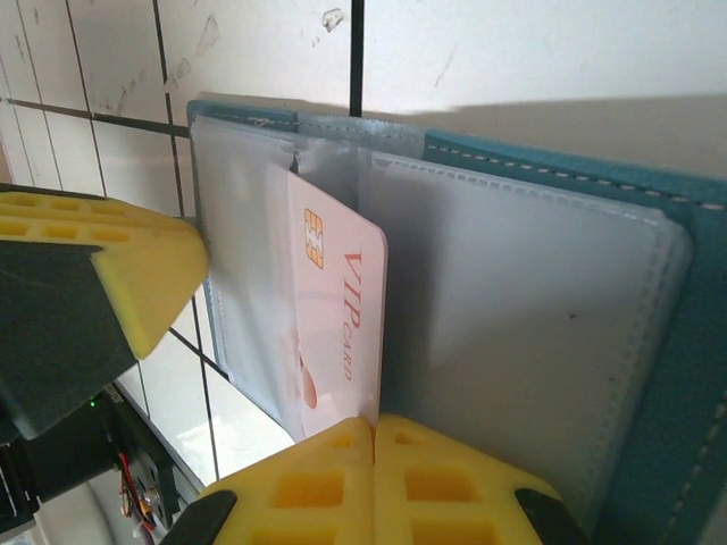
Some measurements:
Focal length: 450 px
Operator: Judging from the image, how far is the surface at column 310, row 279 from the surface at column 283, row 277? Answer in a sentence.
Robot: Measured point to point, the surface at column 310, row 279 and the surface at column 283, row 277 are 0.018 m apart.
Operator: Judging from the image, how far is the surface at column 159, row 359 from the surface at column 281, row 268? Answer in a sentence.
Robot: Measured point to point, the surface at column 159, row 359 and the surface at column 281, row 268 are 0.184 m apart.
Operator: Judging from the image, how far is the surface at column 598, row 442 from the surface at column 144, row 185? Answer in a sentence.
Robot: Measured point to point, the surface at column 598, row 442 and the surface at column 144, row 185 are 0.203 m apart.
Operator: The surface at column 34, row 369 or the surface at column 598, row 442, which one's closer? Answer in a sentence.
Robot: Depth-wise, of the surface at column 598, row 442 and the surface at column 34, row 369, the nearer is the surface at column 598, row 442.
Operator: does the surface at column 144, row 185 sit closer to the lens than the surface at column 310, row 279 does
Robot: No
Operator: Give me the depth of the surface at column 283, row 277. Answer in a sentence.
Robot: From the viewpoint of this photo, the surface at column 283, row 277 is 0.109 m away.
Operator: What is the distance between the camera and the surface at column 281, row 268? Answer in a sentence.
Robot: The photo places the surface at column 281, row 268 at a depth of 0.109 m.
